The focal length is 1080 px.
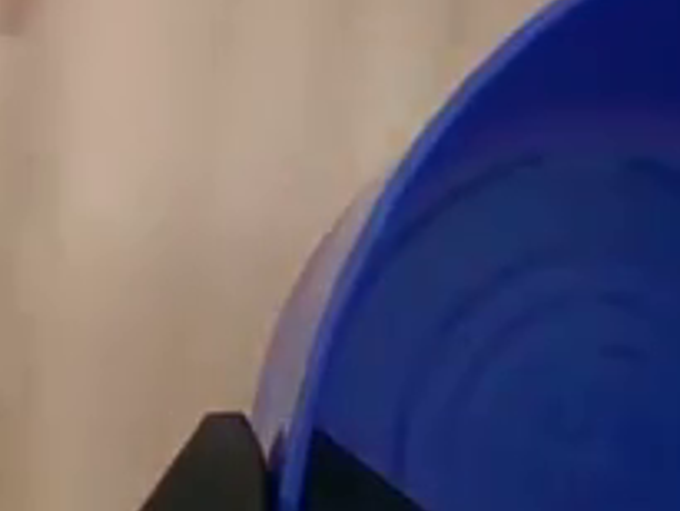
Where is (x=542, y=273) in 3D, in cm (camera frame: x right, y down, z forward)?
(2.6, 0.3, 14.8)

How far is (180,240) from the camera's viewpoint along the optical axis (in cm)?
39.5

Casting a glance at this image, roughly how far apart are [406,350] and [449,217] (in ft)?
0.059

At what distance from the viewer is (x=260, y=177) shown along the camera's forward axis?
0.406 m

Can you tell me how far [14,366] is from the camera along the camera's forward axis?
375 mm

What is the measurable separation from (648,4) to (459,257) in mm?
37

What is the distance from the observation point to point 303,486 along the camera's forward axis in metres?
0.089

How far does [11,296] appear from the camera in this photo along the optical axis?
1.236 feet

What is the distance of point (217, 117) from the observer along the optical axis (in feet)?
1.320

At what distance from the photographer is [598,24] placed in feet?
0.426

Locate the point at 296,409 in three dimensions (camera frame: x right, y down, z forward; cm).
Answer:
(-0.4, 1.3, 9.2)

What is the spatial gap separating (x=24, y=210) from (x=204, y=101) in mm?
78

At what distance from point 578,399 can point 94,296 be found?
0.264 m

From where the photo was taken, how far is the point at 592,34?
132 millimetres

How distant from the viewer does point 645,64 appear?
0.459 feet

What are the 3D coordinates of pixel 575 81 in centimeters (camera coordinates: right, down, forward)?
(2.8, -2.2, 14.0)

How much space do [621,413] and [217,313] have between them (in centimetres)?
25.9
